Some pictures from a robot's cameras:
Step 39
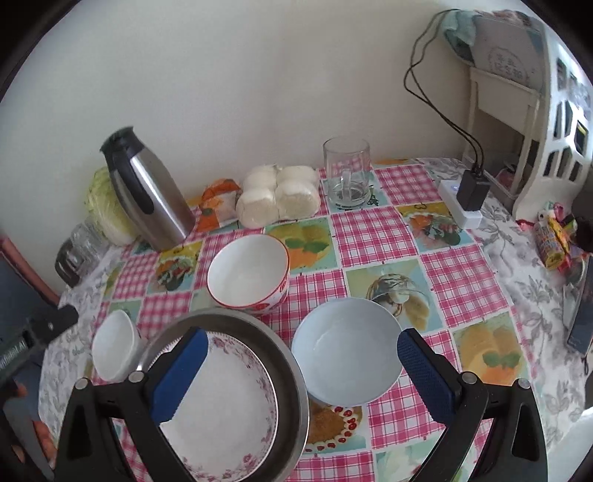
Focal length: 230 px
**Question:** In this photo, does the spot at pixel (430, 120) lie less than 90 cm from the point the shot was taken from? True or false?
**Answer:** true

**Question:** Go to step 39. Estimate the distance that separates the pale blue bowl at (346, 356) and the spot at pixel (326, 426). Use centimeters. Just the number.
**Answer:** 8.5

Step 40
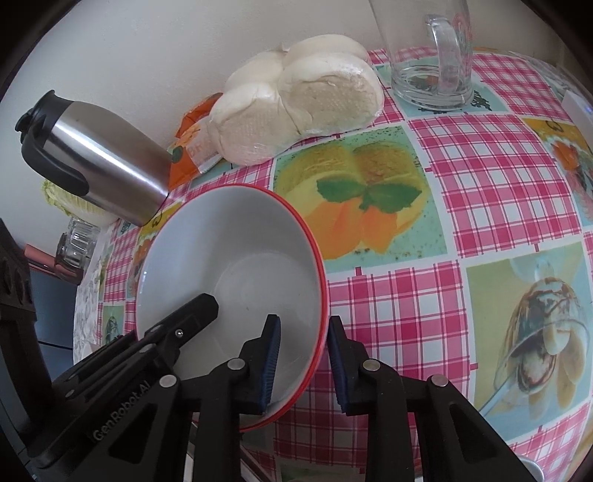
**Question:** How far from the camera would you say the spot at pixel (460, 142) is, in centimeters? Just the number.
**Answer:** 11.9

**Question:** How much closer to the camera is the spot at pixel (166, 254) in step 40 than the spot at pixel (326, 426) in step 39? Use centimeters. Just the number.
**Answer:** 8.3

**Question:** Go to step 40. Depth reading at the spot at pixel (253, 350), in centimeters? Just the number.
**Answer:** 8.8

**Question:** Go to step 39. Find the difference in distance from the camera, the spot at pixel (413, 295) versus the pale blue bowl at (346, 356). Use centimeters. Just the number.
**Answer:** 5.2

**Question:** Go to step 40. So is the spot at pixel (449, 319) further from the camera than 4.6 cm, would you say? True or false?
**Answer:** true

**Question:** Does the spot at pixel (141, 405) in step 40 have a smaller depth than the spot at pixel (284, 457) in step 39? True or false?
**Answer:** true

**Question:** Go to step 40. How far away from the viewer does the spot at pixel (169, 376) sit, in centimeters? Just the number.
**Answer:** 6.4

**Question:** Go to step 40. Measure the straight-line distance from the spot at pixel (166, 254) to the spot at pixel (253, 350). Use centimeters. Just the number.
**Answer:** 7.8

